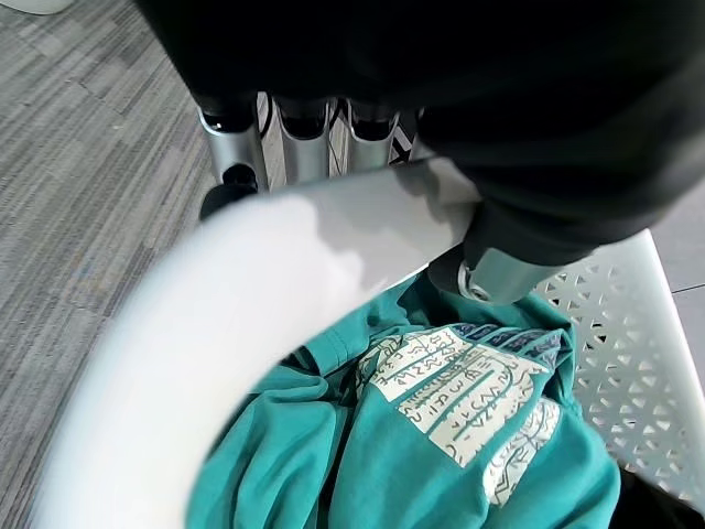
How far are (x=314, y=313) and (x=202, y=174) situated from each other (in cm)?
101.3

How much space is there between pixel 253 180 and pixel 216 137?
0.016 meters

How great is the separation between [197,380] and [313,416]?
0.362 feet

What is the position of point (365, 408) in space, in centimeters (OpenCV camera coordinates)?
(0.2, 5.9, 16.2)

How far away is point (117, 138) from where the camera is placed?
2.533ft

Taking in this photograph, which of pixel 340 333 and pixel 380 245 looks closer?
pixel 380 245

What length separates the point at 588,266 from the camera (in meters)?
0.211

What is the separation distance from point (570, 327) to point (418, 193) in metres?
0.178

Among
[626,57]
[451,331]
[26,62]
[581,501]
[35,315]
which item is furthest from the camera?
[26,62]

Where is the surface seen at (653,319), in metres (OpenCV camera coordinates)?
(0.177, 0.022, 0.206)

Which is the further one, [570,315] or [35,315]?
[35,315]

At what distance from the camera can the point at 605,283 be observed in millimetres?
213

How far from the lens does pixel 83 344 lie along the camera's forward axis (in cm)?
59.3

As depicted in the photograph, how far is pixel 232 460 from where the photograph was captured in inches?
5.59

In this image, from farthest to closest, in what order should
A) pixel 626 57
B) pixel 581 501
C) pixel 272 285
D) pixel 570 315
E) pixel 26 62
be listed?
pixel 26 62
pixel 570 315
pixel 581 501
pixel 272 285
pixel 626 57

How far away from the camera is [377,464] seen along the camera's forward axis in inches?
5.80

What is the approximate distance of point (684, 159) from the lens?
0.168 feet

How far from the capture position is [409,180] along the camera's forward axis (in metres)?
0.083

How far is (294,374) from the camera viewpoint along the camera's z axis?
172 millimetres

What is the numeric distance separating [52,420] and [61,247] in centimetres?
29.8

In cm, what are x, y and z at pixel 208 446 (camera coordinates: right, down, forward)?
(-2.9, 3.1, 6.5)

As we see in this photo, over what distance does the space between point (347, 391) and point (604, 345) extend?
176 millimetres
